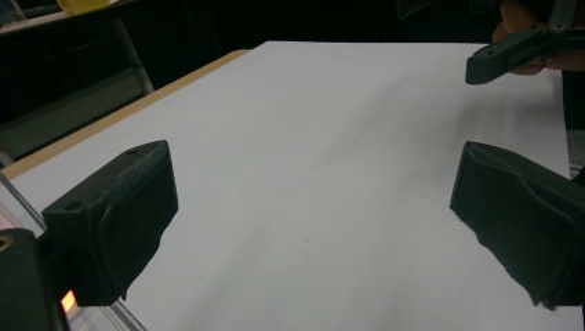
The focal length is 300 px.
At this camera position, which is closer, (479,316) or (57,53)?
(479,316)

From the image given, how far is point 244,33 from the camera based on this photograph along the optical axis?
1.303 metres

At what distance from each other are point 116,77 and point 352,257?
1844 millimetres

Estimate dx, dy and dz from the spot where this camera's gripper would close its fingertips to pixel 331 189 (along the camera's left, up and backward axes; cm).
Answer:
(-2.3, -1.8, -14.3)

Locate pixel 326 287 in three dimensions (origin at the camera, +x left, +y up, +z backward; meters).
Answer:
(-0.021, -0.075, -0.184)

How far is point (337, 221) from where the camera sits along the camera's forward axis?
225 mm

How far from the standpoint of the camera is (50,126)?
1.441m

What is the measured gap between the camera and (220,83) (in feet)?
1.624

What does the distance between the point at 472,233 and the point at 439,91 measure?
0.226m

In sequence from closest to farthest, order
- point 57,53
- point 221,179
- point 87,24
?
point 221,179
point 87,24
point 57,53

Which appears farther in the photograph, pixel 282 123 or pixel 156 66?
pixel 156 66

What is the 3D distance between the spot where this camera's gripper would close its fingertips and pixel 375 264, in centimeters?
11.1

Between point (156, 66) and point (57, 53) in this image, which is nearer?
point (57, 53)

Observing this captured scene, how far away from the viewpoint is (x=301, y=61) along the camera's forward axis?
52.3 centimetres

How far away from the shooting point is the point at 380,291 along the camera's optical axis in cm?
17.7

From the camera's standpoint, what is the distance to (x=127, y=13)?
1.127m

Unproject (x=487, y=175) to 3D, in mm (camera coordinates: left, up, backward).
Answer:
(-51, -3, -78)

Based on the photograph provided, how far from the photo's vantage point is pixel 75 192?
0.067 meters

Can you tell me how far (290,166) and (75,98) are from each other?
5.494ft

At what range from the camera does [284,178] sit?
0.274m

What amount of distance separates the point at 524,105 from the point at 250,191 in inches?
11.96

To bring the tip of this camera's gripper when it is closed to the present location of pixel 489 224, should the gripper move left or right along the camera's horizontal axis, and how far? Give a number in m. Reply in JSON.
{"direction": "right", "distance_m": 0.043}

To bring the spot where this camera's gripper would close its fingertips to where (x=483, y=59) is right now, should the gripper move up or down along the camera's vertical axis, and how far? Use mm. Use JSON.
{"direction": "up", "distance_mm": 68}

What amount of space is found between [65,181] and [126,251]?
1.072 ft

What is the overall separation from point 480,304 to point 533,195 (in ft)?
0.425

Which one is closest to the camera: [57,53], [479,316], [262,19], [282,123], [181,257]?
[479,316]

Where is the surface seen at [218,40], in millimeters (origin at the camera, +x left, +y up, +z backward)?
(358, 608, -1449)
